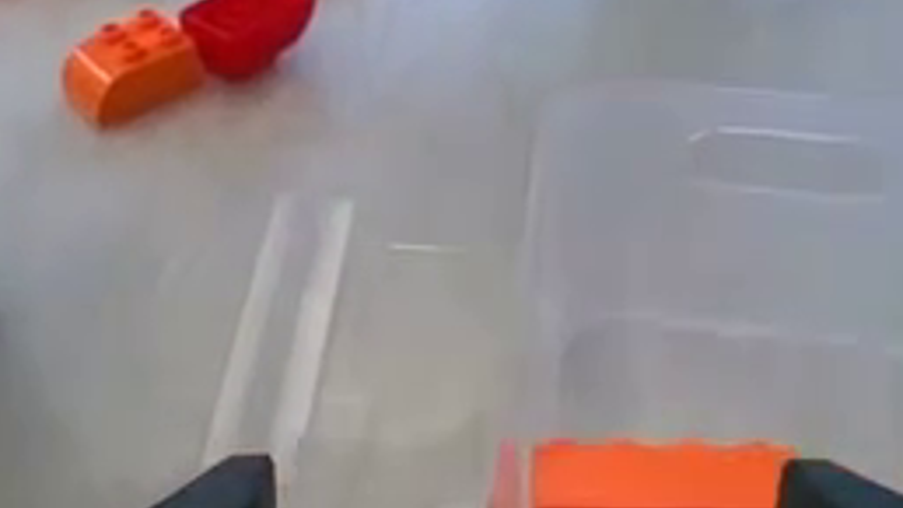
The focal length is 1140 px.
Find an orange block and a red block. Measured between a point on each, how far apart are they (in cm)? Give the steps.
Orange block: at (138, 68), depth ~ 43.5 cm
Red block: at (246, 19), depth ~ 45.2 cm
Gap in the image plane ~ 4.6 cm
Depth gap = 45.2 - 43.5 = 1.7 cm
Total distance = sqrt(gap in the image plane**2 + depth gap**2) = sqrt(4.6**2 + 1.7**2) = 4.9 cm
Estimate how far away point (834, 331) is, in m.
0.350
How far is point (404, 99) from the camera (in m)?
0.447
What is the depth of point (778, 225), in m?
0.331
